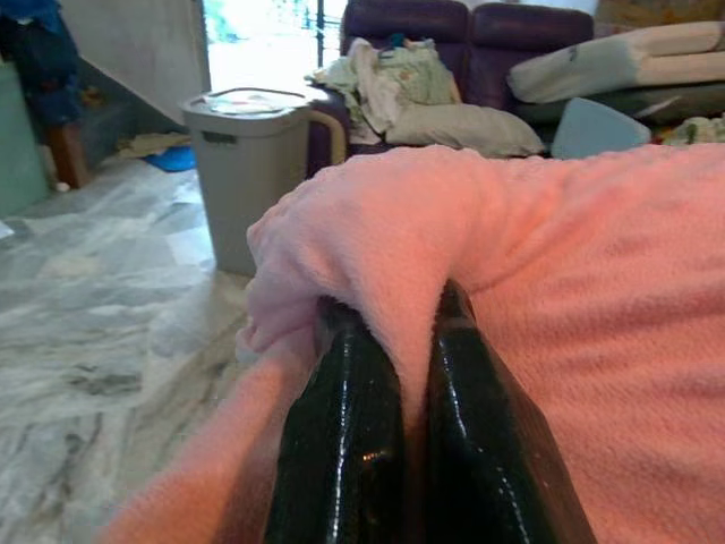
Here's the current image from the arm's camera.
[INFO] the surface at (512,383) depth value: 0.065 m.
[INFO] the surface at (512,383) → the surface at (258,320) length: 0.072 m.
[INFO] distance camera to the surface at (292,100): 1.385 m.
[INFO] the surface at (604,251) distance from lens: 0.108 m.
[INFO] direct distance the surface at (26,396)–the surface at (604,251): 1.305 m.
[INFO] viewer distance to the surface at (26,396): 1.058 m.
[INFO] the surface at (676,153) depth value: 0.135 m.
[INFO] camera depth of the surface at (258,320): 0.118 m.
